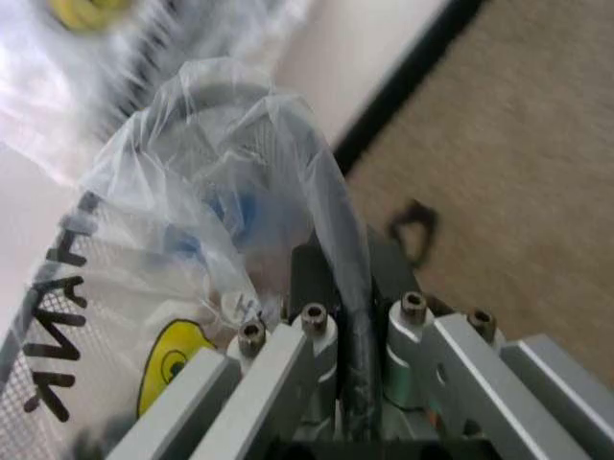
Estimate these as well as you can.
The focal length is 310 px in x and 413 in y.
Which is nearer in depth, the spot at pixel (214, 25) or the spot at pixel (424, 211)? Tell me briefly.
Should be the spot at pixel (214, 25).
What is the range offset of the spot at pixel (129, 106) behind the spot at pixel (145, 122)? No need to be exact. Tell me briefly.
It's 0.12 m deeper.
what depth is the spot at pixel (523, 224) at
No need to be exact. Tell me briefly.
Looks like 0.31 m.
